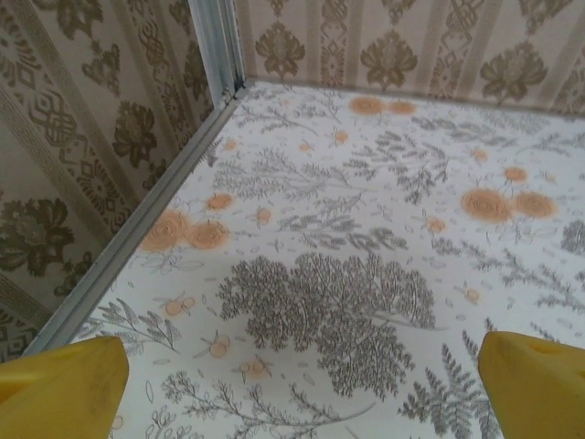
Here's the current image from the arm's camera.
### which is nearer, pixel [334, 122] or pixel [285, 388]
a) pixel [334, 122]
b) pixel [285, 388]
b) pixel [285, 388]

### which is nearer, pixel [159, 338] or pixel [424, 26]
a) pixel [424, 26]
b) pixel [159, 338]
b) pixel [159, 338]

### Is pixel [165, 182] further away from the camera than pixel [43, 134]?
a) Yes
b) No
a) Yes

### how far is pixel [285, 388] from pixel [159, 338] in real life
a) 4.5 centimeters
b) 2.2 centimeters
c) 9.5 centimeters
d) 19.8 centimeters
c) 9.5 centimeters

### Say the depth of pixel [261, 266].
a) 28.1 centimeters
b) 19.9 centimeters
a) 28.1 centimeters

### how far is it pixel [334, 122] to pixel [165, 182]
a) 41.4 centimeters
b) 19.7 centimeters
b) 19.7 centimeters

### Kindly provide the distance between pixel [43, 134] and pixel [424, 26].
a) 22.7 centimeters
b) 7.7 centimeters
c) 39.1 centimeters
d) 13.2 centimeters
c) 39.1 centimeters

